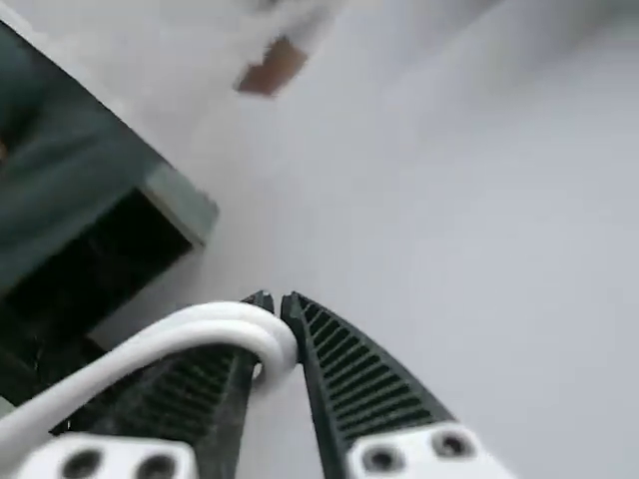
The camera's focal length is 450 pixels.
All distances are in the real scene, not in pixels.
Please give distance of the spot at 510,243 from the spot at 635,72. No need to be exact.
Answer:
24 centimeters
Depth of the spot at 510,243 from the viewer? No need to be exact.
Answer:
51 centimeters
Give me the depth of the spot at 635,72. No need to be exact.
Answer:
51 centimeters
